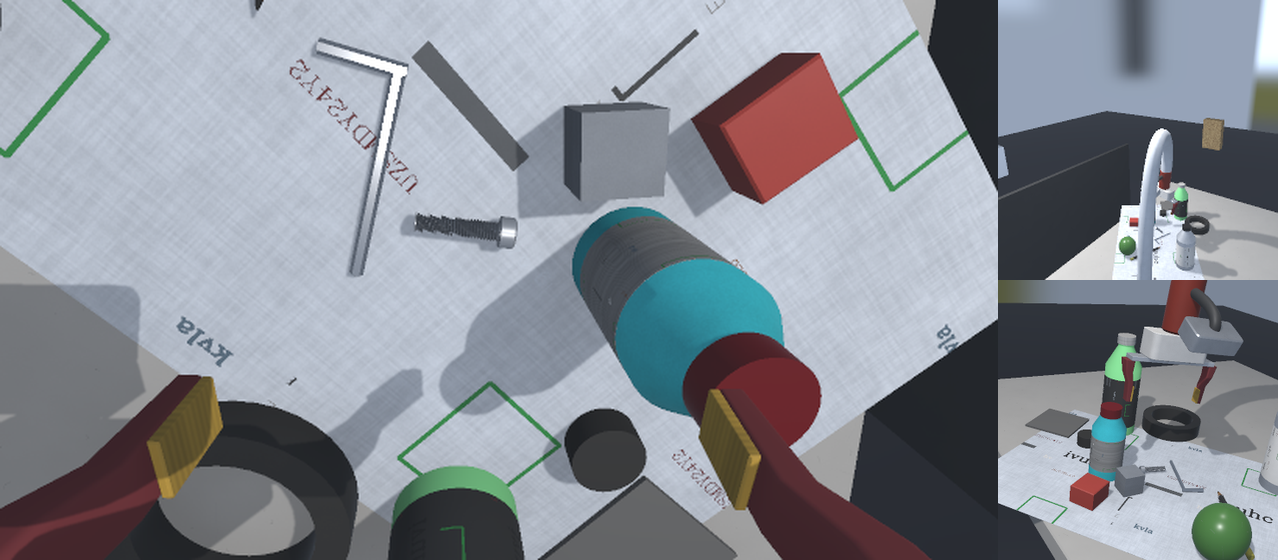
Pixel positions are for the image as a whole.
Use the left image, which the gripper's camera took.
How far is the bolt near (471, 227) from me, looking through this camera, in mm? Around 212 mm.
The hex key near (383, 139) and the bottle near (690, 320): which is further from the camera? The hex key.
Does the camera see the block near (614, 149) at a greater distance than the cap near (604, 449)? no
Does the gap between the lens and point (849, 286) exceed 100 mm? yes
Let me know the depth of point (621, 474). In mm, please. Estimated at 255 mm.
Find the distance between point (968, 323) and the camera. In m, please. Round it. 0.26 m.
